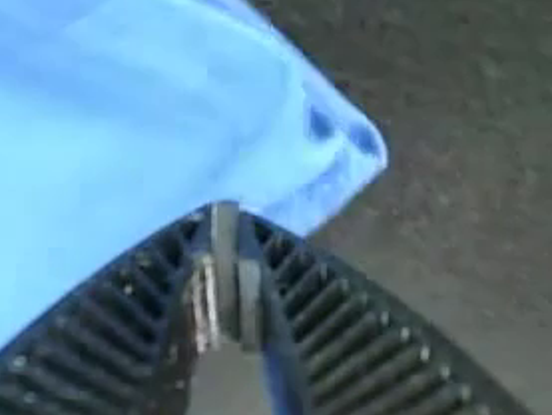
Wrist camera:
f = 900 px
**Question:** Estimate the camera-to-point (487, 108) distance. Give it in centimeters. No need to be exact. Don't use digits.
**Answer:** fifteen centimetres

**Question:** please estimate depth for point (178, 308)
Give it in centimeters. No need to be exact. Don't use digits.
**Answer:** eleven centimetres

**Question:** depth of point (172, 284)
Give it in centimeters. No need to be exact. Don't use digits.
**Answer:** twelve centimetres

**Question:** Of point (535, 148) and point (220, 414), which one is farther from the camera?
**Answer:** point (220, 414)

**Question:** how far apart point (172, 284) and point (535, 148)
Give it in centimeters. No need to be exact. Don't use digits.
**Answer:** seven centimetres

